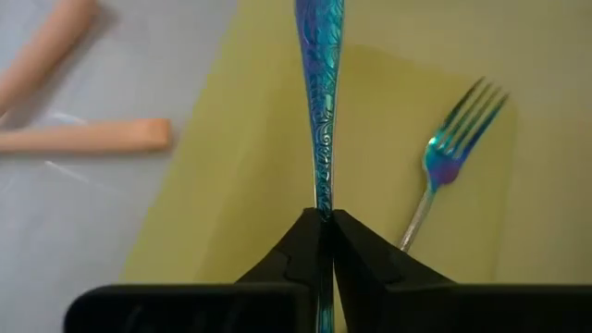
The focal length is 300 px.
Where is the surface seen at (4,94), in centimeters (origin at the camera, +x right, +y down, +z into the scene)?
(-17.6, -4.5, 17.7)

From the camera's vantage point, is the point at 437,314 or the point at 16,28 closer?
the point at 437,314

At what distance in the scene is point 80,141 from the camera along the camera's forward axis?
6.74 inches

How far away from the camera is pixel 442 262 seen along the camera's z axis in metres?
0.17

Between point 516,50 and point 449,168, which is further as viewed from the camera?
point 516,50

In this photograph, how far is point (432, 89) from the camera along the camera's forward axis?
0.636ft

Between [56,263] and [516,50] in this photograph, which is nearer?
[56,263]

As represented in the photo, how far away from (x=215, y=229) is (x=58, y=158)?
0.344 feet

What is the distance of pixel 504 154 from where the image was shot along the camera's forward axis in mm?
186

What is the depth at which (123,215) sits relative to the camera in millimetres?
172

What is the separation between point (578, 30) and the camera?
208 millimetres

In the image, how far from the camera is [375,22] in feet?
0.67

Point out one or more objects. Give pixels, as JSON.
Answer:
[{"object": "patterned handle", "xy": [323, 198]}, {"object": "iridescent blue fork", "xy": [319, 84]}]

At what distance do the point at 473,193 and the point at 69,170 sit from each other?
0.796ft

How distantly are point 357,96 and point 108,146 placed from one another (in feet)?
0.50

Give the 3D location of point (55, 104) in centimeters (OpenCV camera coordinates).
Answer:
(-15.3, -4.1, 18.6)

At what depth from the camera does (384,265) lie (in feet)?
0.21

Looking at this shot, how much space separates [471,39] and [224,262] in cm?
21.7
